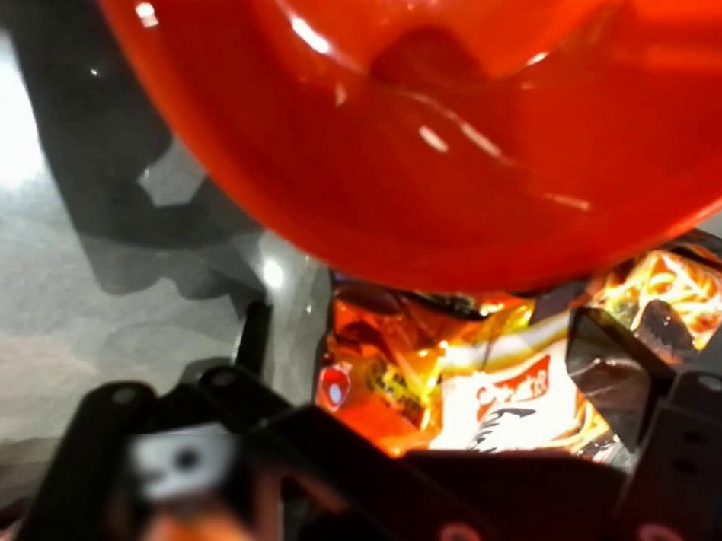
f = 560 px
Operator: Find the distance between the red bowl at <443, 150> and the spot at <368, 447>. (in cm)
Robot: 6.0 cm
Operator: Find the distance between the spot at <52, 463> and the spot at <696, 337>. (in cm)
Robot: 17.6 cm
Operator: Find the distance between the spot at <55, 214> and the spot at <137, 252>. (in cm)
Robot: 2.1 cm
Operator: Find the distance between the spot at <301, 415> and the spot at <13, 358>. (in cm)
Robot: 9.0 cm
